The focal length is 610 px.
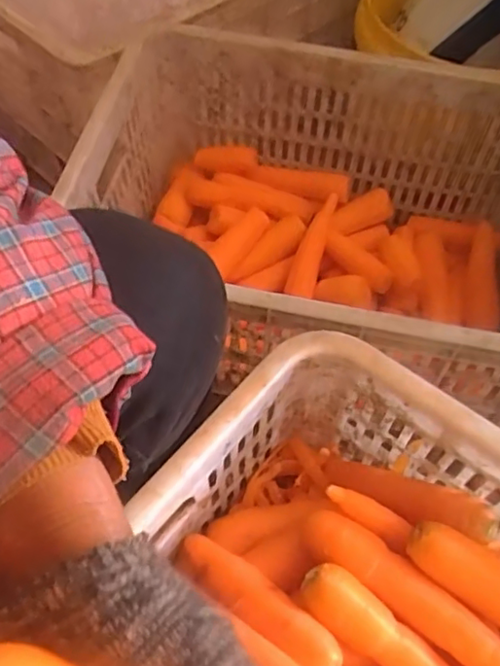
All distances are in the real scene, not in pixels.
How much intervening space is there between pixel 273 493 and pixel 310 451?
5.2cm

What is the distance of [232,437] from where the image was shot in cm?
42.7

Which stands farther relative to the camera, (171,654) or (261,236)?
(261,236)

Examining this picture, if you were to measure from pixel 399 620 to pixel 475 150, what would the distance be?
1.696ft

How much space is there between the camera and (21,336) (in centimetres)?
22.9

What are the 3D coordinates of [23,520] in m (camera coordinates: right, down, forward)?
(-0.081, 0.067, 0.212)

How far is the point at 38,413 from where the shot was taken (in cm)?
21.5

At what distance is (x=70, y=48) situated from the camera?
2.280 feet

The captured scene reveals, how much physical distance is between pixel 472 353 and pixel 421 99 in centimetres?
30.8

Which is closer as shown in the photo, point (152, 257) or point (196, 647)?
point (196, 647)

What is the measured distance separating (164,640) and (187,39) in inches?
25.69

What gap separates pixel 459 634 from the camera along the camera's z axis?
400 millimetres

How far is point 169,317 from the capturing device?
1.123ft

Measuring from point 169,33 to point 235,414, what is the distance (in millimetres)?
473

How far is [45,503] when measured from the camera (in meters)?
0.213

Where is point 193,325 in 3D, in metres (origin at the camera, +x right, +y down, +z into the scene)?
(-0.031, -0.003, 0.341)

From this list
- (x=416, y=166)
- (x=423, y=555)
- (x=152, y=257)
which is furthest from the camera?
(x=416, y=166)

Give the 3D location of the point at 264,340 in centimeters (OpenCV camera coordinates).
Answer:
(1.3, 0.9, 57.5)

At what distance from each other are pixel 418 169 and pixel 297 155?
0.147 meters

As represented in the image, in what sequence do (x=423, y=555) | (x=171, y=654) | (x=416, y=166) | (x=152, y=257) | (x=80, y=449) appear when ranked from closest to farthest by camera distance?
(x=171, y=654) → (x=80, y=449) → (x=152, y=257) → (x=423, y=555) → (x=416, y=166)

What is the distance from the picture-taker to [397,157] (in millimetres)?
739

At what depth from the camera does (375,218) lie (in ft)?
2.482

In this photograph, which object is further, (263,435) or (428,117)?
(428,117)
